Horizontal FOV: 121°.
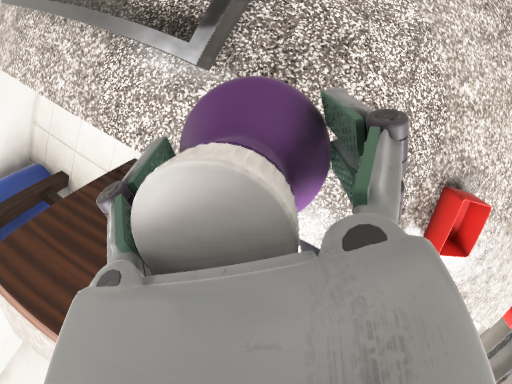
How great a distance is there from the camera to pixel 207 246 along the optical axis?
5.4 centimetres

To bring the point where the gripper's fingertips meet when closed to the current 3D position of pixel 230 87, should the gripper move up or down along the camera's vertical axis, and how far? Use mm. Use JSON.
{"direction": "up", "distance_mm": 35}

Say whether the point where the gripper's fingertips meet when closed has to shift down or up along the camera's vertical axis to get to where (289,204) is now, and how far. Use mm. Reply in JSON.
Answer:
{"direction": "down", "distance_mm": 19}

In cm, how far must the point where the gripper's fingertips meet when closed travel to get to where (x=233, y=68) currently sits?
33.3

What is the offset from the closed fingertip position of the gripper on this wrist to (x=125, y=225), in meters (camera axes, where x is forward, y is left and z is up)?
(-0.059, 0.040, -0.027)

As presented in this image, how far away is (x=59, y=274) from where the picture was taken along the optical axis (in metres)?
0.338

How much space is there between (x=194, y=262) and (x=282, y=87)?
0.094 metres

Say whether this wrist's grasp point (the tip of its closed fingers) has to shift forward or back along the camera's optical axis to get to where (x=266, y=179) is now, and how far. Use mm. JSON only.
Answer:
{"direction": "back", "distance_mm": 78}

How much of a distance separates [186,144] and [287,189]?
76mm

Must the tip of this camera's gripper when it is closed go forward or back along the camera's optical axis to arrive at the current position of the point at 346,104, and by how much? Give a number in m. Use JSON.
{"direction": "back", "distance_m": 0.038}

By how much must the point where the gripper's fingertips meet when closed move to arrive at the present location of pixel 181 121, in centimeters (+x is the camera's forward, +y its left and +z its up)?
(30.4, 14.0, 11.7)

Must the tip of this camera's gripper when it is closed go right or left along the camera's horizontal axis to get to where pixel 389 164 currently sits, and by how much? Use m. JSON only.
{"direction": "right", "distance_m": 0.039}

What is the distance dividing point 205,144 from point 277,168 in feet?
0.065

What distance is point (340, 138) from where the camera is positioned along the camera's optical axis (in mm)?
103

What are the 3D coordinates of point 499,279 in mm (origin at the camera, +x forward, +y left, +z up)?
(541, -924, -332)

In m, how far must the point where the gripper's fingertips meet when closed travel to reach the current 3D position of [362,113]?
0.063

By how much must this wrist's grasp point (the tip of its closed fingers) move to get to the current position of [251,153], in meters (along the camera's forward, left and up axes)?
(-0.070, -0.001, -0.007)

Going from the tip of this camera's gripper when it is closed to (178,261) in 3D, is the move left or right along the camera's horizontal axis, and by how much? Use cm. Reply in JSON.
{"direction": "left", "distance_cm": 1.8}

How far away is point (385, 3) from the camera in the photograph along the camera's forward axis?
313 mm

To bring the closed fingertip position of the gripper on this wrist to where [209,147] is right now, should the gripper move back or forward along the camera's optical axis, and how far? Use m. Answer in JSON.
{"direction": "back", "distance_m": 0.073}
